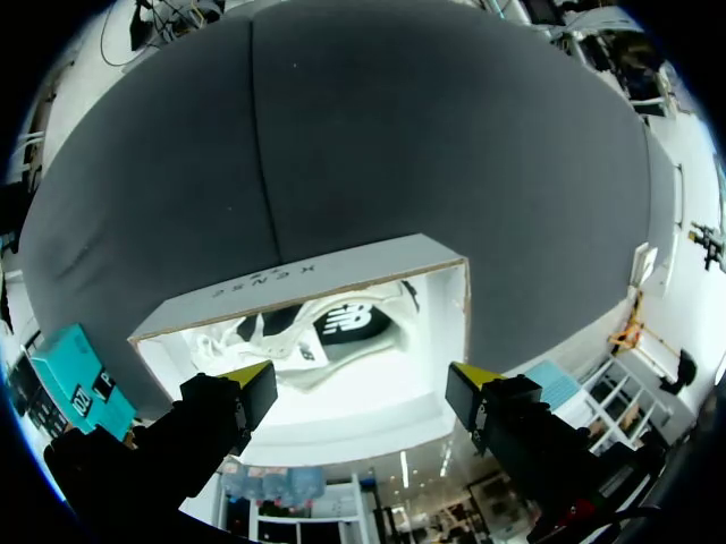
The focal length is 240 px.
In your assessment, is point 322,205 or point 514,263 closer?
point 322,205

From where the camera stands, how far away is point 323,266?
240 millimetres

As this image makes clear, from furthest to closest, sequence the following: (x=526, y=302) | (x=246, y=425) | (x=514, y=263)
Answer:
(x=526, y=302) → (x=514, y=263) → (x=246, y=425)

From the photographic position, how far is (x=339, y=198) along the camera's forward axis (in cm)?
25.3

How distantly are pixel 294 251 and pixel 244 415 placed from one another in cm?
21.6

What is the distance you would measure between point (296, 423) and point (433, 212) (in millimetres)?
415

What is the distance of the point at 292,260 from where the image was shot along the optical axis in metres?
0.27

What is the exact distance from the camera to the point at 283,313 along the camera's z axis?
198mm

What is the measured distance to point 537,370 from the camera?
1664mm

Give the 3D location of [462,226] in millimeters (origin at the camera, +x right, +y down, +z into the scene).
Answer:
(125, -66, 283)

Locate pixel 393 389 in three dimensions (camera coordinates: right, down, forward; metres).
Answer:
(0.048, 0.184, 0.364)

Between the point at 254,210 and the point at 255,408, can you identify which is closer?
the point at 255,408

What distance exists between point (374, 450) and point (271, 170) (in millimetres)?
414

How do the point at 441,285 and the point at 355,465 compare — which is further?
the point at 355,465

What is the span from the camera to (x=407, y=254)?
0.747 feet

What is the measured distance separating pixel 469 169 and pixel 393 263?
0.17 metres

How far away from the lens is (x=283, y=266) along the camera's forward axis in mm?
265

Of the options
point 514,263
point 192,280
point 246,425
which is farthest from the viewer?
point 514,263

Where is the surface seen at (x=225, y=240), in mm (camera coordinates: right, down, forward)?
(-165, -44, 249)

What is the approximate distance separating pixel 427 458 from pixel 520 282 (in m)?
2.63

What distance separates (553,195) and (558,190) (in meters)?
0.02

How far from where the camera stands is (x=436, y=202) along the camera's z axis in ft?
0.88

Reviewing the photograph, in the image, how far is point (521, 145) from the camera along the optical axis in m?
0.25
